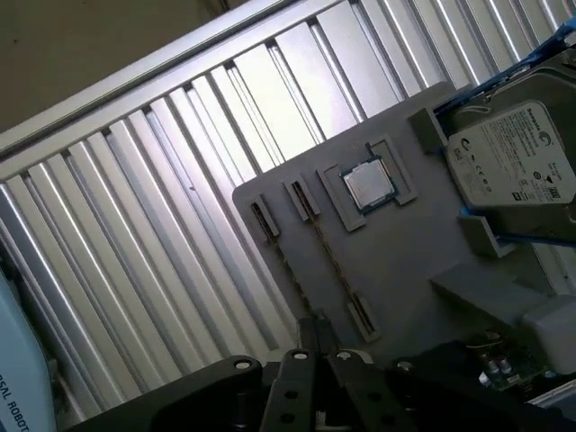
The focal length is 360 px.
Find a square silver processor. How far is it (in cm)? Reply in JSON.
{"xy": [369, 184], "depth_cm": 28.5}
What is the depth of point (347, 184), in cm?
28.5
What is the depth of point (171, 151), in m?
0.30
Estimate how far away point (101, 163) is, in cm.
30.2
